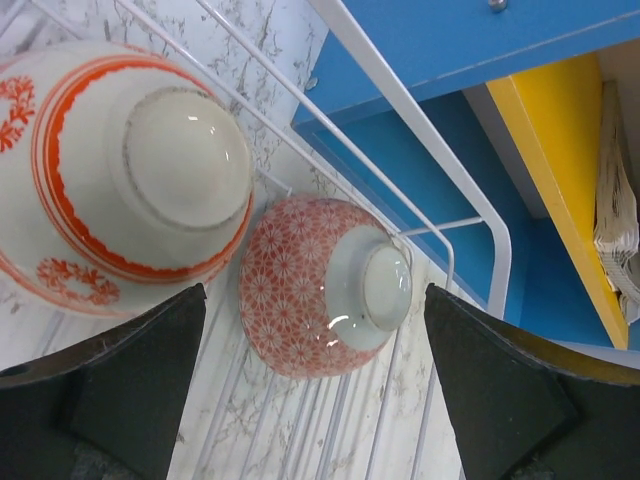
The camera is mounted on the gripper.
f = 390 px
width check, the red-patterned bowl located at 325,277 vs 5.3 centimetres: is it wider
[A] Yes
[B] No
A
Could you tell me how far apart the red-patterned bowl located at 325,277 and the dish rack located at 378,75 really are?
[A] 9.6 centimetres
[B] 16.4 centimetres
A
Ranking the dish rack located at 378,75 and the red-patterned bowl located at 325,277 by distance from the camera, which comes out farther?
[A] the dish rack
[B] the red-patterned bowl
B
